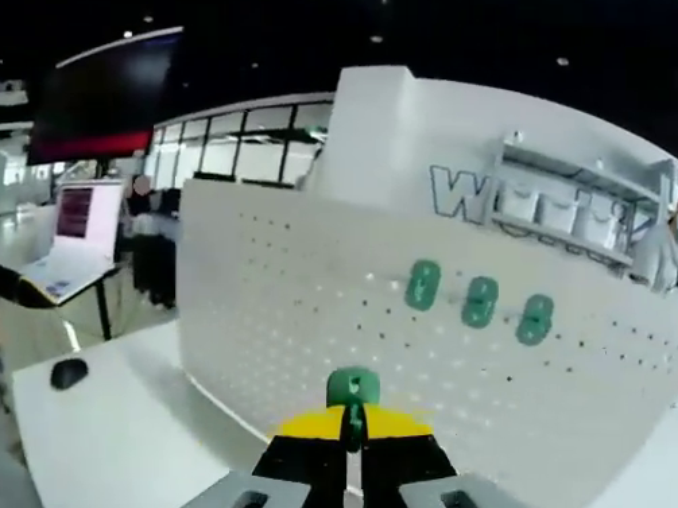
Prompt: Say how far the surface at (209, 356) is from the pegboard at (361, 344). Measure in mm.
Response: 286

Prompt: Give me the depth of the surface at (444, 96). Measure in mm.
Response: 2421

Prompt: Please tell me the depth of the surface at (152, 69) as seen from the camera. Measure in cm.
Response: 46.7

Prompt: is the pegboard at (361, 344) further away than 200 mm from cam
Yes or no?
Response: yes

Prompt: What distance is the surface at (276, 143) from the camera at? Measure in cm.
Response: 398.4

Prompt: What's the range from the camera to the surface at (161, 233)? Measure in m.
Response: 2.430

